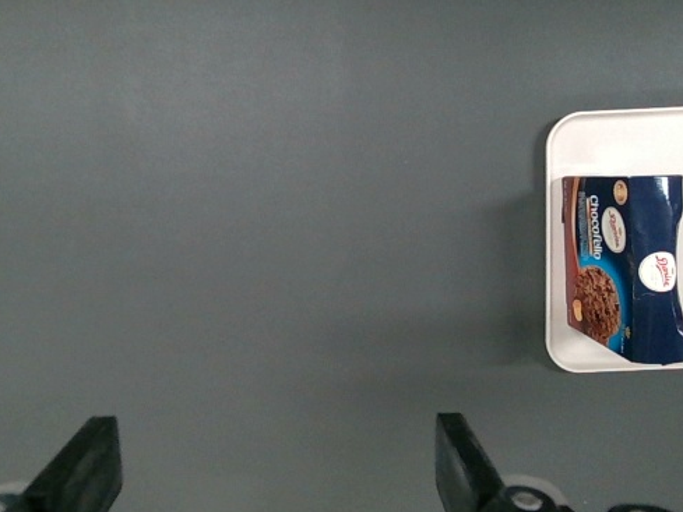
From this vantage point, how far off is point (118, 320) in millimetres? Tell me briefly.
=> 559 millimetres, roughly.
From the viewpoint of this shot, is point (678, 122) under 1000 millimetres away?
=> Yes
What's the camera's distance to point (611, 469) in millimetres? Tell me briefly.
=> Its depth is about 602 millimetres.
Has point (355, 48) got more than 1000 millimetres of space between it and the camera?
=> No
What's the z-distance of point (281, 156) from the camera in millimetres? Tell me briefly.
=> It's 541 millimetres away.
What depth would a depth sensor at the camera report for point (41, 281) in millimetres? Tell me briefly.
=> It's 547 millimetres away.
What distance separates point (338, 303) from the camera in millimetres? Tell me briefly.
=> The camera is 568 millimetres from point (338, 303).
